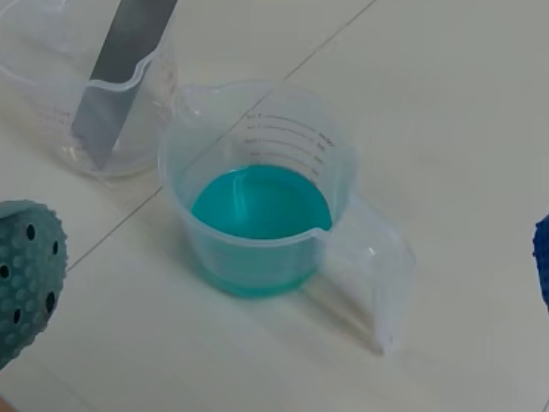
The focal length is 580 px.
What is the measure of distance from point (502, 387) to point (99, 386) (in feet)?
0.690

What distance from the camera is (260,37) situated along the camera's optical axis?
0.449 metres

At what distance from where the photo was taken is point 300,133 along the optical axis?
1.042 ft

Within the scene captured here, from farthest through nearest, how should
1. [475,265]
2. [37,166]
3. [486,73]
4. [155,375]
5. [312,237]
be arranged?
[486,73] > [37,166] > [475,265] > [155,375] > [312,237]

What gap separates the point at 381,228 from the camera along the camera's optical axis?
0.271m

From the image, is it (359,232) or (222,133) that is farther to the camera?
(222,133)

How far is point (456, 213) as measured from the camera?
0.358 metres

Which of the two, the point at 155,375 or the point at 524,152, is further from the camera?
the point at 524,152

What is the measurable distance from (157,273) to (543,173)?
10.17 inches

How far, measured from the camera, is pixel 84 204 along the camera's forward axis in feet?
1.201

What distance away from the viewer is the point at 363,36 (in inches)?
17.69

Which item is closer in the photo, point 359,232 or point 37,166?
point 359,232

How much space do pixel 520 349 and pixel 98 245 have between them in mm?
248

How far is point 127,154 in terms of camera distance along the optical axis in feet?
1.167

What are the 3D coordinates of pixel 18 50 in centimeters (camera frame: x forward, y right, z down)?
(36.3, -15.0, -9.2)

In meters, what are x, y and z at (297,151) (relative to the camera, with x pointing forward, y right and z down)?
(0.328, 0.013, -0.031)

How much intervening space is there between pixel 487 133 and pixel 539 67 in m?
0.089

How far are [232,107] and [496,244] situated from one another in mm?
180

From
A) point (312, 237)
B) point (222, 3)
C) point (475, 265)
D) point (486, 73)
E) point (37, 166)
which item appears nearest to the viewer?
point (312, 237)

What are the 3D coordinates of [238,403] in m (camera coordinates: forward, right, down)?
(0.297, -0.018, 0.101)

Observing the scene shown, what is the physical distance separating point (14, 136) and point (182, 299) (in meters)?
0.164

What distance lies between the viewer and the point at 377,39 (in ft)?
1.471

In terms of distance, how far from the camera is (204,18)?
1.507ft
